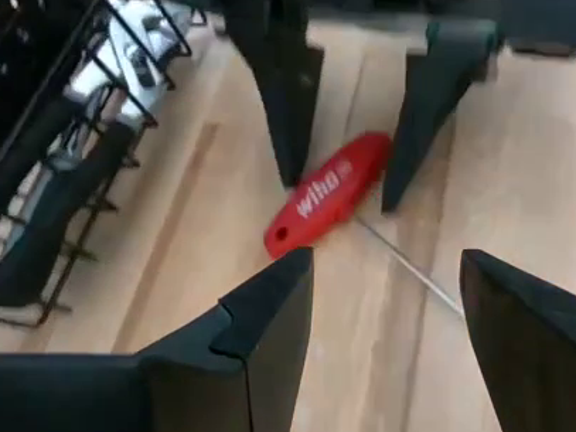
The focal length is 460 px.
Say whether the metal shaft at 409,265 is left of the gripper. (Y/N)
N.
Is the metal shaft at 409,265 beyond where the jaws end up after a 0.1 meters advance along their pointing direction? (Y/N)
N.
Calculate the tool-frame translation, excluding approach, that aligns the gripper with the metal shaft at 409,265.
0.017 meters to the right, then 0.044 meters down.
